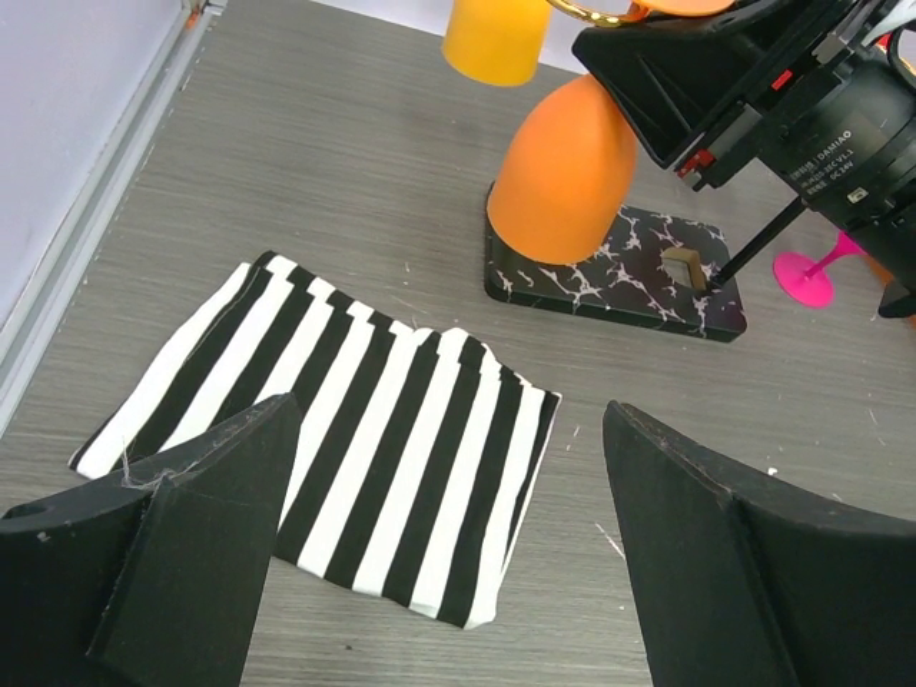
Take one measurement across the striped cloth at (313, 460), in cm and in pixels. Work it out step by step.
Real span ~ 20.1 cm
Edges: (275, 554), (376, 311)
Apparent span = sqrt((376 - 275)**2 + (554 - 311)**2) = 263 px
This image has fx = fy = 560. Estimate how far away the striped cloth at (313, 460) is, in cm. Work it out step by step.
Distance from the camera = focal length * real span / apparent span = 560 * 20.1 / 263 = 42.8 cm
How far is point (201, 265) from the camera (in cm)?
45.3
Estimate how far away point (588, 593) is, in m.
0.40
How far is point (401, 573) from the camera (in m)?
0.36
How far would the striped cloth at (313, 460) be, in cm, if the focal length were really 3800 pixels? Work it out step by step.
Distance from the camera = focal length * real span / apparent span = 3800 * 20.1 / 263 = 290.4 cm
